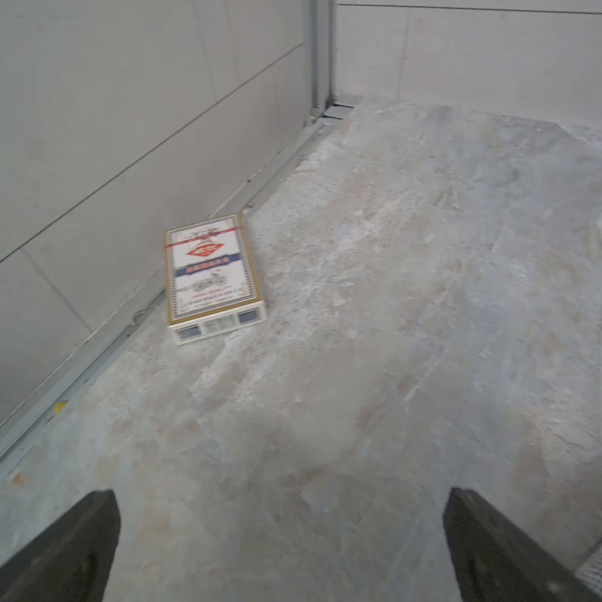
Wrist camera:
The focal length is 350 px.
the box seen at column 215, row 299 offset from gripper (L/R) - 4.3 cm left
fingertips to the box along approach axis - 12.7 cm
